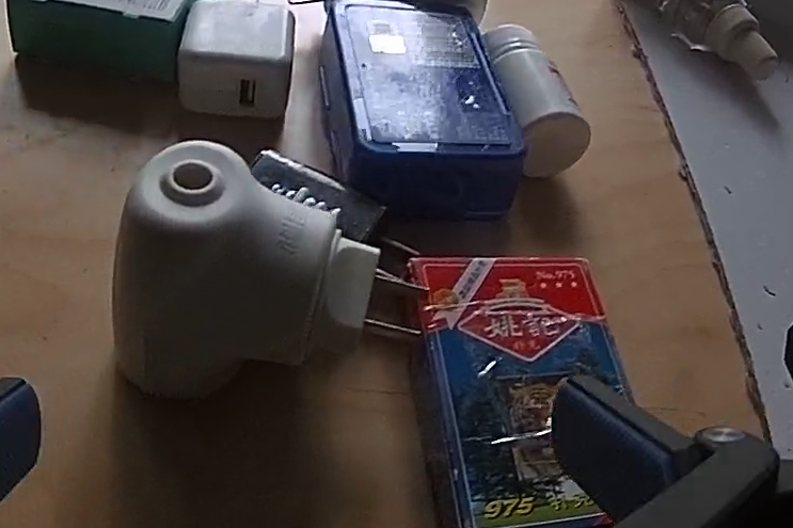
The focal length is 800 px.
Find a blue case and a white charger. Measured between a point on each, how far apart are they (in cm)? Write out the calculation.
Blue case: at (415, 106), depth: about 25.1 cm
White charger: at (236, 58), depth: about 26.6 cm
Offset across the image: about 6.1 cm
Depth offset = 26.6 - 25.1 = 1.5 cm
Straight-line distance = sqrt(offset across the image^2 + depth offset^2) = sqrt(6.1^2 + 1.5^2) = 6.3 cm
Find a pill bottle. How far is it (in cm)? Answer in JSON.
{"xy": [543, 100], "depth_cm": 26.2}
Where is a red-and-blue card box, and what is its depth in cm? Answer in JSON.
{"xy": [511, 394], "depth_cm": 19.7}
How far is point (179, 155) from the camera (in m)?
0.19
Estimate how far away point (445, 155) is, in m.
0.24
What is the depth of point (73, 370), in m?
0.21
